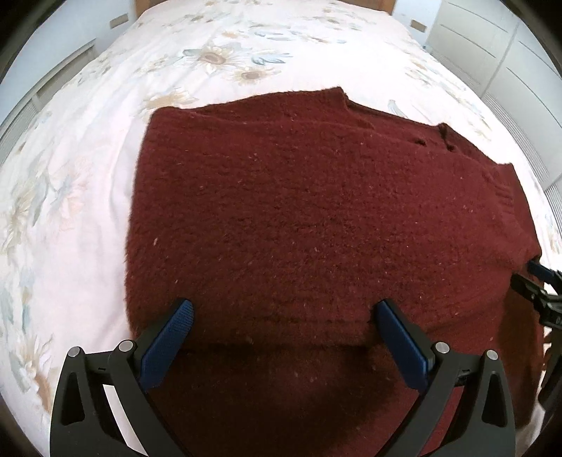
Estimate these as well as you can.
What's the distance to the dark red knitted sweater at column 316, row 218 from the camera position, in cm? Just the number.
13.3
Which has the larger depth value, the point at column 139, row 105 or the point at column 288, row 182?
point at column 139, row 105
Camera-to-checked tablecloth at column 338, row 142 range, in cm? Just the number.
not in frame
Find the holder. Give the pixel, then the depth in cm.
can't see any holder
